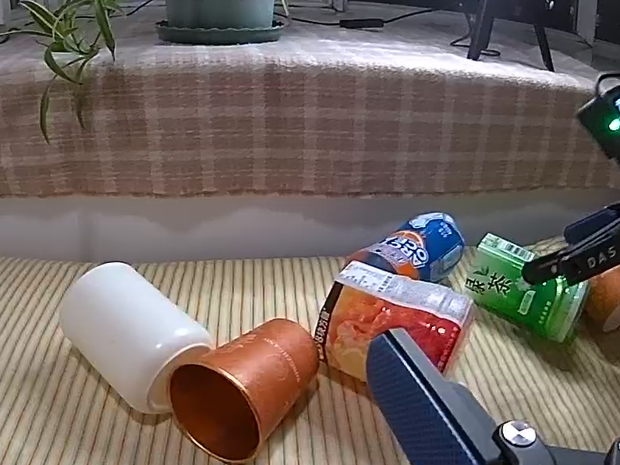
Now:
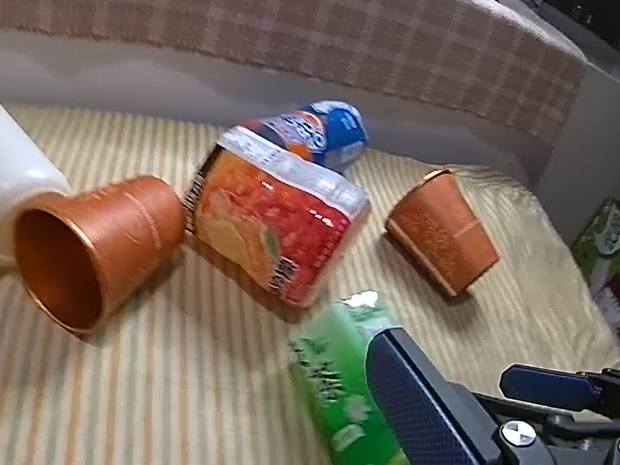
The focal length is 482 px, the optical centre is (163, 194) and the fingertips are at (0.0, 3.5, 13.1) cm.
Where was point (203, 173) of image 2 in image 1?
[328, 309]
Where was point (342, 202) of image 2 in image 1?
[451, 311]
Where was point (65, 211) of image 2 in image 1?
[216, 362]
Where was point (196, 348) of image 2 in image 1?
[339, 461]
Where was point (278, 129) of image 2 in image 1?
[385, 254]
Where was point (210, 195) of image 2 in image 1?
[337, 328]
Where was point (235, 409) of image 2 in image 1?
out of view
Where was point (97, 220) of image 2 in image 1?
[245, 366]
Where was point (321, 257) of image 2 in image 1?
[440, 364]
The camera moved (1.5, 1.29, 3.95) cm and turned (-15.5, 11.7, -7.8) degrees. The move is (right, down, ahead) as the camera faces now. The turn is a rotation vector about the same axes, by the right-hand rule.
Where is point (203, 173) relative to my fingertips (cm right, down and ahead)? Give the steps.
Same point in image 1: (328, 309)
Lens distortion: too large to triangulate
Depth by eye: about 28.0 cm
Right of the camera = (x - centre x) * depth / focal length = (203 - 163) * 28.0 / 482 = 2.3 cm
Down from the camera = (y - centre y) * depth / focal length = (173 - 194) * 28.0 / 482 = -1.2 cm
Offset = (right, down, depth) - fingertips = (2.3, -1.2, 28.0) - (0.0, 3.5, 13.1) = (2.3, -4.7, 14.9) cm
Is that point where the fingertips would close? no
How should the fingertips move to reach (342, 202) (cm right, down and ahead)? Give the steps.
Same point in image 1: (451, 311)
Lens distortion: too large to triangulate
Depth by eye: about 25.1 cm
Right of the camera: about 9.8 cm
Down from the camera: about 0.4 cm
Offset = (right, down, depth) - fingertips = (9.8, 0.4, 25.1) - (0.0, 3.5, 13.1) = (9.8, -3.1, 12.0) cm
Is that point where the fingertips would close? no
